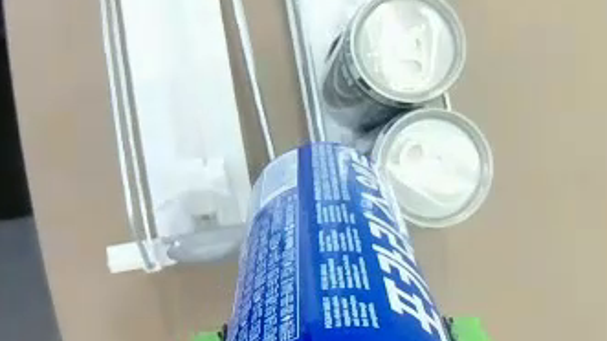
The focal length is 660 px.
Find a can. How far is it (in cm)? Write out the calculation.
Position in the image: (398, 54)
Edges: (365, 7), (414, 105)
Size in the image = √((414 - 365)² + (105 - 7)²) = 110 px
Real size ≈ 5.1 cm
Depth = focal length × real size / size in the image = 660 × 5.1 / 110 = 30.6 cm
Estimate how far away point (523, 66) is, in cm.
45.5
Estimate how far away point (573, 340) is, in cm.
45.3
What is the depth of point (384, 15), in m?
0.297
